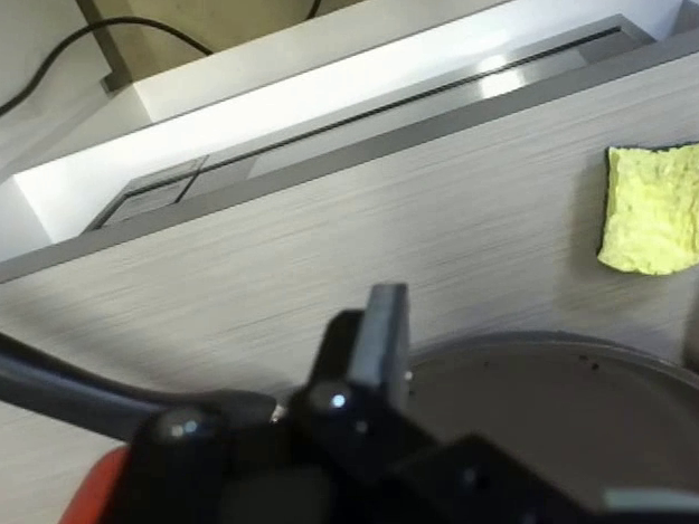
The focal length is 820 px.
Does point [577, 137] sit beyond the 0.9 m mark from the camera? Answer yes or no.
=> no
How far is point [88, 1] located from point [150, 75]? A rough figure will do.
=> 0.14 m
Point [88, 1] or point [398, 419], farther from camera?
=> point [88, 1]
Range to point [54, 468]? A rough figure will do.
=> 0.52 m
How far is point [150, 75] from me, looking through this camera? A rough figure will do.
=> 1.34 m
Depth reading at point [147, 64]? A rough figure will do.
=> 1.33 m
